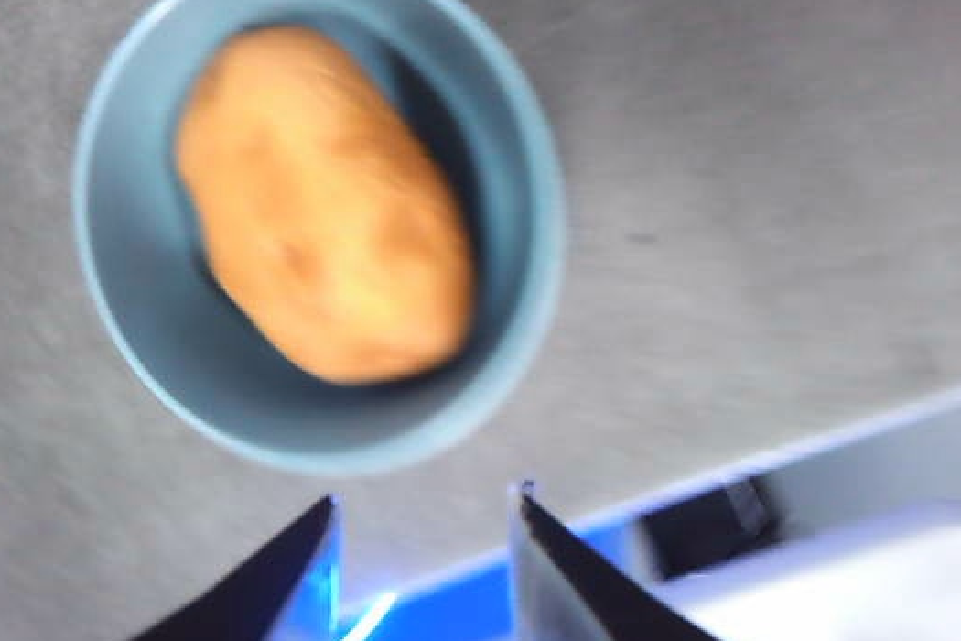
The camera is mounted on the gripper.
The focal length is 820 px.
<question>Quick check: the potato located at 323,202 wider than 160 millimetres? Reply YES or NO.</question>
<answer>NO</answer>
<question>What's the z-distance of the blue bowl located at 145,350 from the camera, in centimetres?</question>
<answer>About 22.9 centimetres.</answer>
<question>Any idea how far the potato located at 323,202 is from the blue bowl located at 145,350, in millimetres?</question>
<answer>About 69 millimetres apart.</answer>
